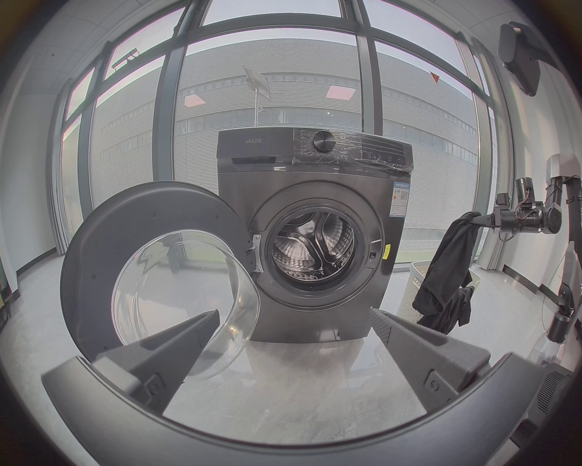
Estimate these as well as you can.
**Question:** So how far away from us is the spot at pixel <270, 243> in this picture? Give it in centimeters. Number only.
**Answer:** 47.4

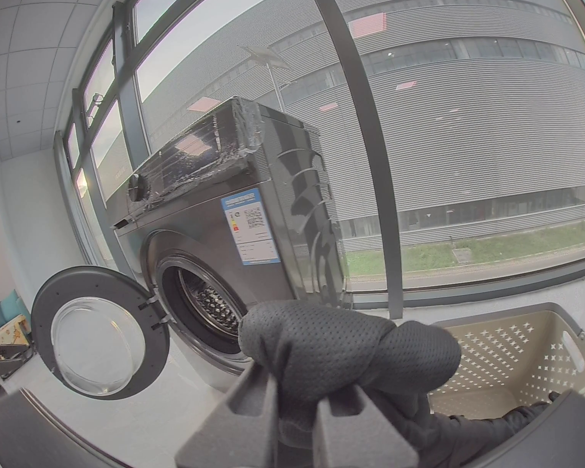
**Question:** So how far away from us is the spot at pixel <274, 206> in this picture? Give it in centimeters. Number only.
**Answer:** 27.1

